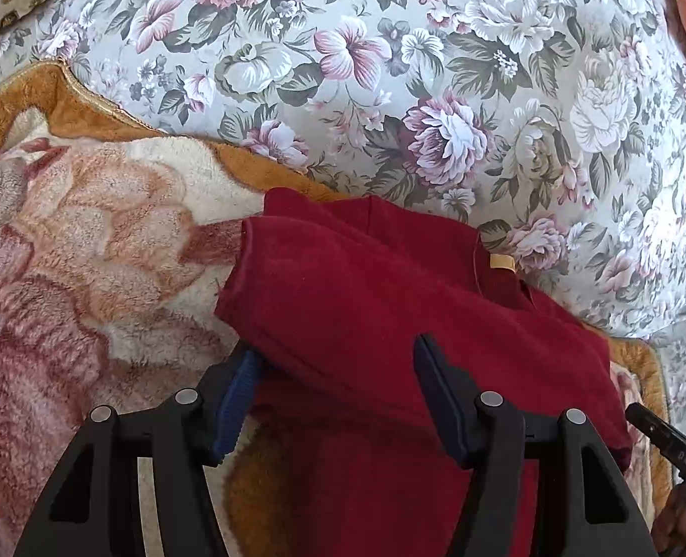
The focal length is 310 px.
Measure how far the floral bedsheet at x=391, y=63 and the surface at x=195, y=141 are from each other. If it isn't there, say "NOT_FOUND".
Approx. 17.3 cm
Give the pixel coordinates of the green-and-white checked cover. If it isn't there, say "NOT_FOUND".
NOT_FOUND
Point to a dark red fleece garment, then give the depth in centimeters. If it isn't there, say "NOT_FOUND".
x=366, y=288, 15.2 cm
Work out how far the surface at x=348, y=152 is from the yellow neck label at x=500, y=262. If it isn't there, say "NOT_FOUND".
Approx. 18.1 cm
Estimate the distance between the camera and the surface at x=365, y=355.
Approx. 13.4 cm
